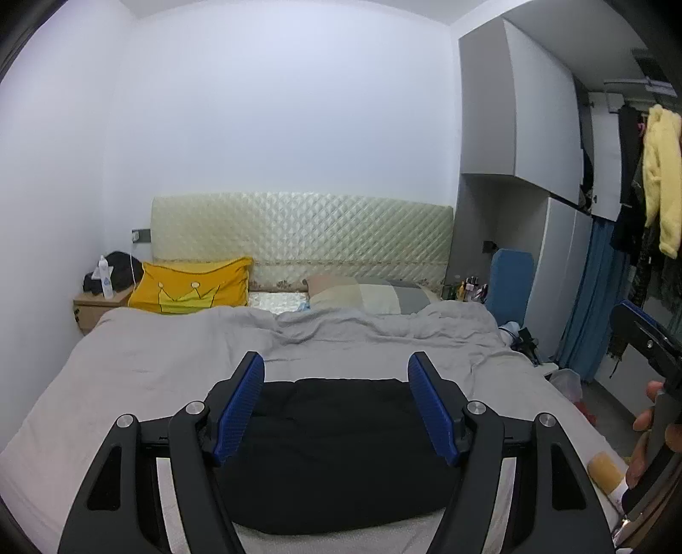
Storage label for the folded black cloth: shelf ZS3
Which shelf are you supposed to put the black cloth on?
Shelf ZS3
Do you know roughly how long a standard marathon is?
About 42 kilometres
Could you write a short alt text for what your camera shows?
A robot gripper reaches toward a black cloth lying on a bed in a white-walled bedroom.
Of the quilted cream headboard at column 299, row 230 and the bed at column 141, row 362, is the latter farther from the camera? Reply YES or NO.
NO.
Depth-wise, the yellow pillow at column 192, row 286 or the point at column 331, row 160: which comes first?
The yellow pillow at column 192, row 286.
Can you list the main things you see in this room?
I see a bed with pillows and a headboard, a folded black cloth, a bedside table, cabinets, hanging clothes and a hand holding a gripper.
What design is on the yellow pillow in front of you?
A crown outline
